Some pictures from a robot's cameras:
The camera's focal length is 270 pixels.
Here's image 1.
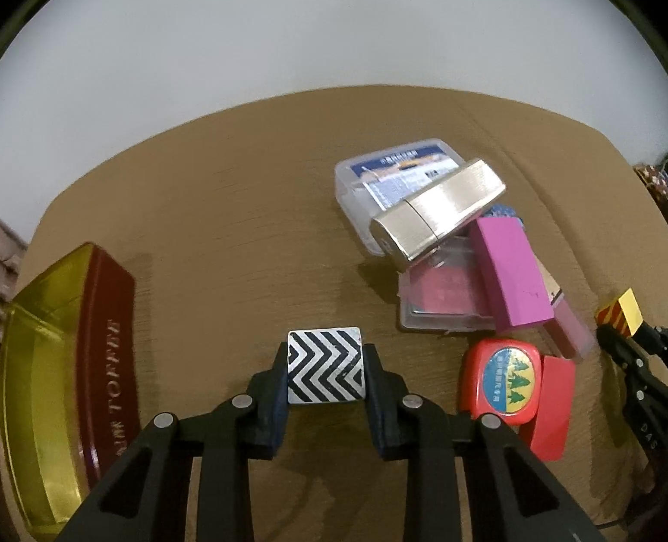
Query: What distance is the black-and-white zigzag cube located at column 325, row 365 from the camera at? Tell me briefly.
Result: 9.9 centimeters from the camera.
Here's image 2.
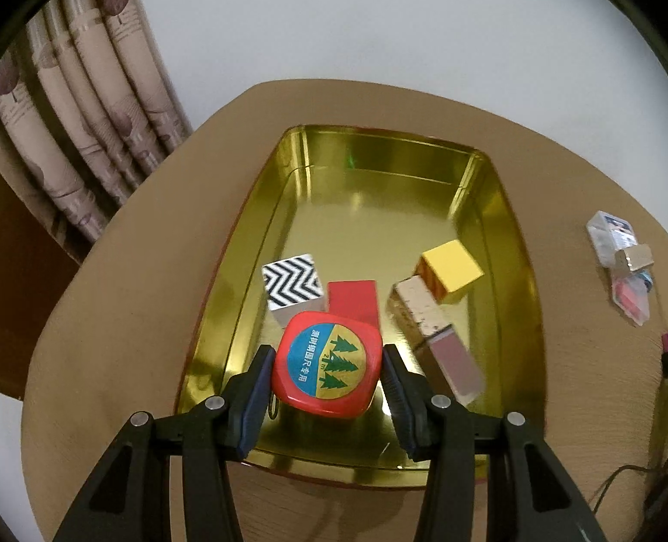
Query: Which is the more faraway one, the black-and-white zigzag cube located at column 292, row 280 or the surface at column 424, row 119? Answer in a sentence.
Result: The surface at column 424, row 119 is the farther one.
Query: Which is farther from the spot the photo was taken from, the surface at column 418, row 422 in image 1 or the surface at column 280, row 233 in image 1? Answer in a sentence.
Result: The surface at column 280, row 233 in image 1 is further away.
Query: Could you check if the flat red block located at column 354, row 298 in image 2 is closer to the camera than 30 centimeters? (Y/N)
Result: Y
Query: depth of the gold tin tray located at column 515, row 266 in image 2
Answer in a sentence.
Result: The depth is 14.5 centimeters.
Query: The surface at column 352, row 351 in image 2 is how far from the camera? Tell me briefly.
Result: Roughly 10.4 centimeters from the viewpoint.
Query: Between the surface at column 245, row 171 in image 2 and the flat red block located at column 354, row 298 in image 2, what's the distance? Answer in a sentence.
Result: That's roughly 19.1 centimeters.
